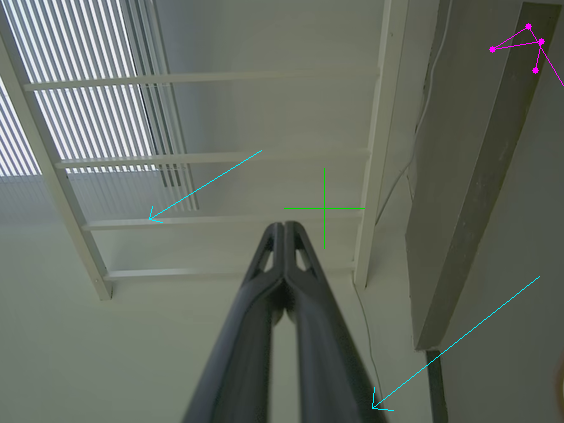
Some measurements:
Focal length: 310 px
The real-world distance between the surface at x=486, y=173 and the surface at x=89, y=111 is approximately 1.00 m.
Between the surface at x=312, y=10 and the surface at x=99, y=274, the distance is 1.05 m.
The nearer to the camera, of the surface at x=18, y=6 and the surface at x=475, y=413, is the surface at x=18, y=6.
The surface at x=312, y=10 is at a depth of 0.82 m.
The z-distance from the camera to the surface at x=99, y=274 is 1.03 m.
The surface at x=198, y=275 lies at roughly 1.08 m from the camera.
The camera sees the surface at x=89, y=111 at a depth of 0.82 m.
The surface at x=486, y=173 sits 0.67 m from the camera.
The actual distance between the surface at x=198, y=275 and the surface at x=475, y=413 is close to 0.90 m.
